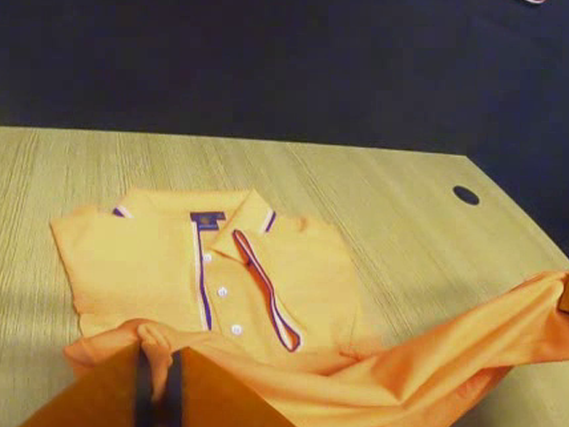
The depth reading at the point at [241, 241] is 42.4cm.
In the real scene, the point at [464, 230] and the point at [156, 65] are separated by 50.7cm, point to point.
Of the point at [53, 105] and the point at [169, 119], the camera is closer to the point at [53, 105].
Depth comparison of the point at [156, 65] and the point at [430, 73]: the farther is the point at [430, 73].
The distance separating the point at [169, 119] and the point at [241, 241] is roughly 25.6cm.
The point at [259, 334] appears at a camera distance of 35.3cm.
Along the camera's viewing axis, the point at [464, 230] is 59.9cm out.
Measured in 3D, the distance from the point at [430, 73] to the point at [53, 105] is 56.8cm.
